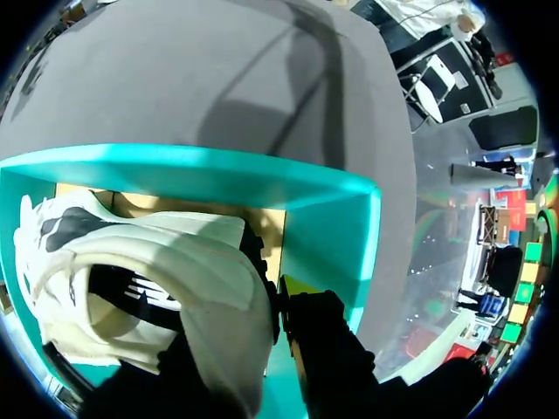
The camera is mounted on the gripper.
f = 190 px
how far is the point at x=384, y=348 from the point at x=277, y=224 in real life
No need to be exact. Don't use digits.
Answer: Forty-three centimetres.
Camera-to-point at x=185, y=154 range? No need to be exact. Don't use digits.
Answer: Six centimetres.
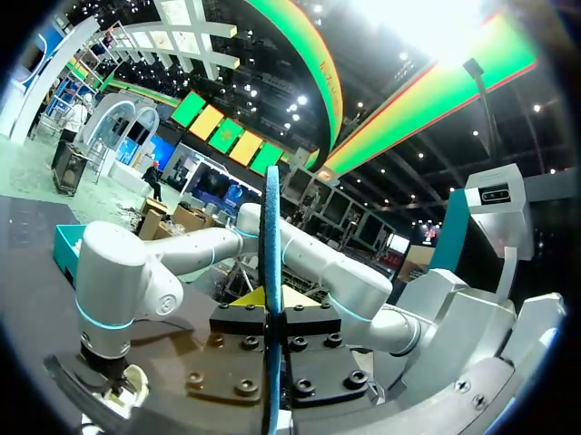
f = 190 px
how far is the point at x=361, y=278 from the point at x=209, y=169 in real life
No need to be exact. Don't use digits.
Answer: Seven hundred eighteen centimetres.
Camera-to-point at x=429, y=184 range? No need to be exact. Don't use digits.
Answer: Five hundred twenty-five centimetres.
